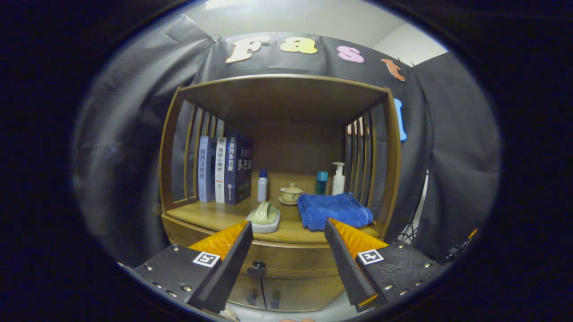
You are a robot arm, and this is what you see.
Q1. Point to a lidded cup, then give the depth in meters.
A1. [291, 193], 0.48 meters

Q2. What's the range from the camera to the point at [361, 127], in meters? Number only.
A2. 0.46

